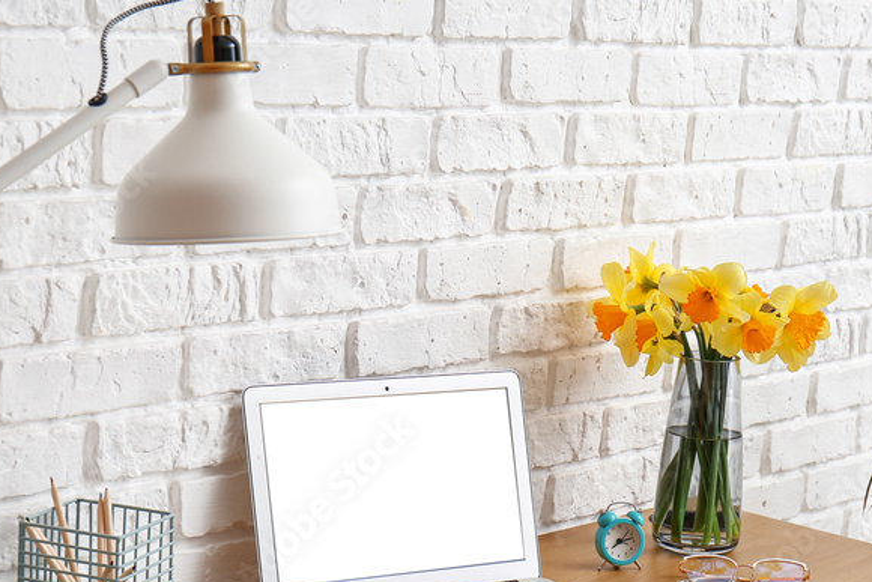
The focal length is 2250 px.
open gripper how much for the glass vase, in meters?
In reality, the glass vase is 0.08 meters wide.

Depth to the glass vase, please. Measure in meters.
The camera's distance to the glass vase comes out to 2.21 meters.

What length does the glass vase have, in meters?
Lengthwise, the glass vase comes in at around 0.19 meters.

